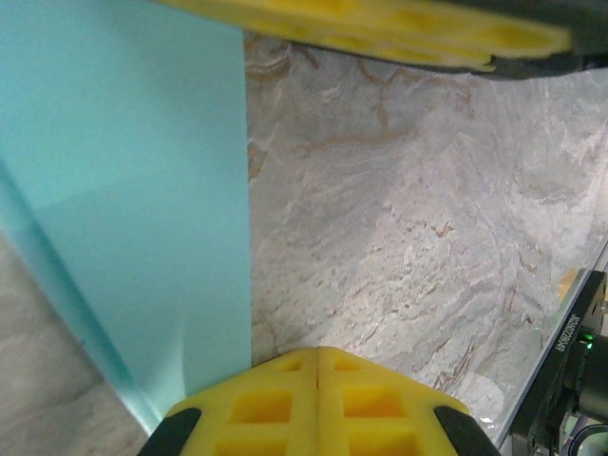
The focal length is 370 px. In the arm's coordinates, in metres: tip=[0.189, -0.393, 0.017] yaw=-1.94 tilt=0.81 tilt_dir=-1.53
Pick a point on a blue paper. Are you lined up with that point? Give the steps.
Blue paper: at (125, 211)
Spot straight below the gripper: (305, 364)
Offset right in the image: about -0.041 m
Offset up in the image: about 0.043 m
Image right, in the arm's axes = (cos(yaw), sin(yaw)) = (cos(-1.94), sin(-1.94)) = (-0.361, -0.933)
Image up, in the arm's axes = (-sin(yaw), cos(yaw)) = (0.933, -0.361)
Move = offset right * image right + offset up * image up = -0.041 * (-0.361, -0.933) + 0.043 * (0.933, -0.361) = (0.055, 0.023) m
Target = tip + move = (0.189, -0.393) + (0.055, 0.023) = (0.244, -0.370) m
Distance to move = sqrt(0.055^2 + 0.023^2) = 0.060 m
Lined up (within 0.02 m)? 0.060 >= 0.02, so no
